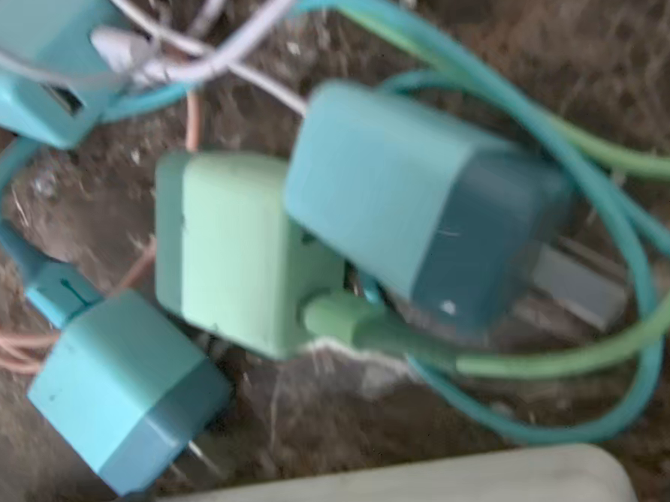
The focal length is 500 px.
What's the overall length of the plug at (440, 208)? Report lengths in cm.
4.7 centimeters
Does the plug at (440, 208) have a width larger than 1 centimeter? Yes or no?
yes
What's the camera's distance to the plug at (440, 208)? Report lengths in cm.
8.1 centimeters
